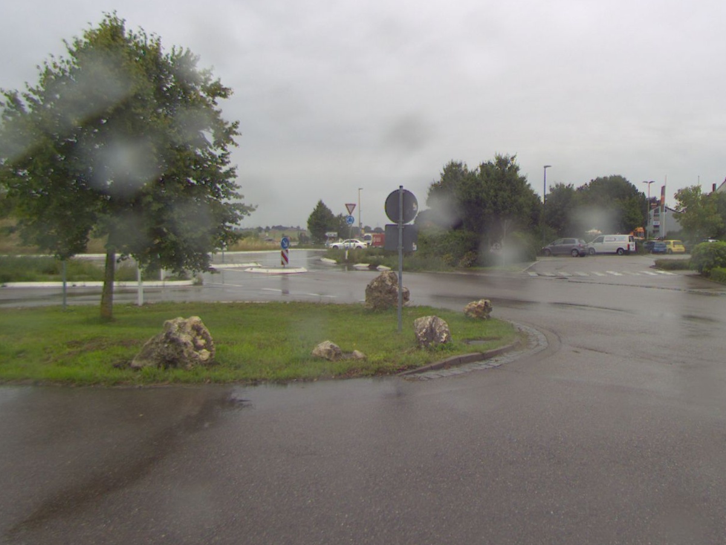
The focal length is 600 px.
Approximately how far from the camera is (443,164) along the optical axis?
134 feet

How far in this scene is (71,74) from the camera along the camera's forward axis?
10110 mm

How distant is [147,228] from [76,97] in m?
2.80

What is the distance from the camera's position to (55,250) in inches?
497

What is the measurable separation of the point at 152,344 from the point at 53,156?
5.69 metres

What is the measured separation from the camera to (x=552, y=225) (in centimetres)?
5844

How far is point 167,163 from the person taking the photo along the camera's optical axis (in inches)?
444

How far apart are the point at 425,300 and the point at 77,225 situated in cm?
753

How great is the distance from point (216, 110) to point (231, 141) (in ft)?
2.18

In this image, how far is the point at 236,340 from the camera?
27.5 feet

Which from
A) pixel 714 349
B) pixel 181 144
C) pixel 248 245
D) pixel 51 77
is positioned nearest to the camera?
pixel 714 349

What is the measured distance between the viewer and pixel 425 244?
38829 millimetres

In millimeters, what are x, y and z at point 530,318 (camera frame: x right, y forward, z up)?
(3363, 11682, -886)

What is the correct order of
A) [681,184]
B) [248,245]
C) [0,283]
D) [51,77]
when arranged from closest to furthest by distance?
[51,77], [0,283], [681,184], [248,245]

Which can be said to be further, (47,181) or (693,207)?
(693,207)

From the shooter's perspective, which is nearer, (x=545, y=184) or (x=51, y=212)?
(x=51, y=212)

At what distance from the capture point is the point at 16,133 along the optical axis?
1150 centimetres

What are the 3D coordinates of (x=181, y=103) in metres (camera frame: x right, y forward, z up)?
(-3.86, 13.06, 3.51)

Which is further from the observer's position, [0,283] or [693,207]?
[693,207]

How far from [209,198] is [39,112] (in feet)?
10.3

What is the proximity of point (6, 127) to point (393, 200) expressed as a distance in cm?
693

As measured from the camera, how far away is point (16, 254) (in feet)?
92.7

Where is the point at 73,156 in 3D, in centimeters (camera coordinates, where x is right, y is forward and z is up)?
(-511, 1104, 200)
